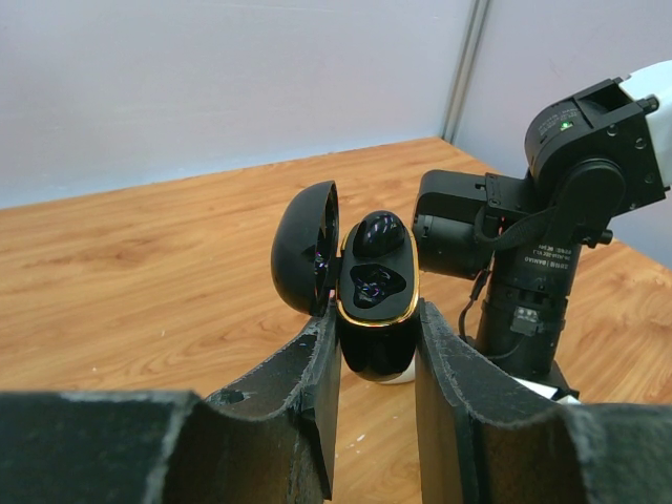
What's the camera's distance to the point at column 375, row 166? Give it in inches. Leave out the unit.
32.6
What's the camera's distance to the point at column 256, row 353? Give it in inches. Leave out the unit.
3.9
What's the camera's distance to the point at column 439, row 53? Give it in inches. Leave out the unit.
34.8
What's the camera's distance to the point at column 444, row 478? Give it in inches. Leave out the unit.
2.8
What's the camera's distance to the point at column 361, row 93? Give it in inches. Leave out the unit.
32.7
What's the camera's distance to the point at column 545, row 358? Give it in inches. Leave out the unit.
11.7
